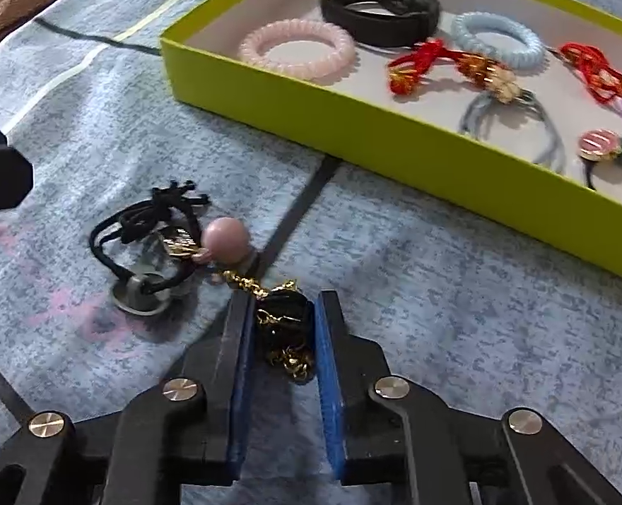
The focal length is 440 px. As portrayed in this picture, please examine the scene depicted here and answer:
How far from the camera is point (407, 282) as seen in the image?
13.5cm

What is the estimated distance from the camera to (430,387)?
118 mm

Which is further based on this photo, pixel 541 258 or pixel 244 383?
pixel 541 258

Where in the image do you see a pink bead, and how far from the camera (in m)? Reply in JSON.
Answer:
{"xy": [227, 241], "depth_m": 0.136}

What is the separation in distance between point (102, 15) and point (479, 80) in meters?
0.239

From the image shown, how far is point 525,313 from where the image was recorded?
0.128 meters

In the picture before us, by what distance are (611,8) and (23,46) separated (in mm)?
431

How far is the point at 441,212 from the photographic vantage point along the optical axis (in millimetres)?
148

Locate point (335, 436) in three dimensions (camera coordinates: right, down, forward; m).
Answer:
(0.005, 0.035, 0.076)

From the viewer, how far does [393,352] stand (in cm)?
12.4

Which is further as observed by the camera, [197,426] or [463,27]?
[463,27]

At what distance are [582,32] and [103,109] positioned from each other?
0.262m

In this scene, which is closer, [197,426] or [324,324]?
[197,426]

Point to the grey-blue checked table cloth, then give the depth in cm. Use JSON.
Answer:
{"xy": [496, 330], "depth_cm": 12.6}

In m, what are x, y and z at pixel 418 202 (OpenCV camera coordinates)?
(0.038, -0.017, 0.150)

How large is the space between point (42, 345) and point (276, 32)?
18.0cm

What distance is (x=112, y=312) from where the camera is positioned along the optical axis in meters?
0.131

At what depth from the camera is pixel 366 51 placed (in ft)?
0.645

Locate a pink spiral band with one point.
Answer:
(296, 51)

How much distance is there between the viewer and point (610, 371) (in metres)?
0.116
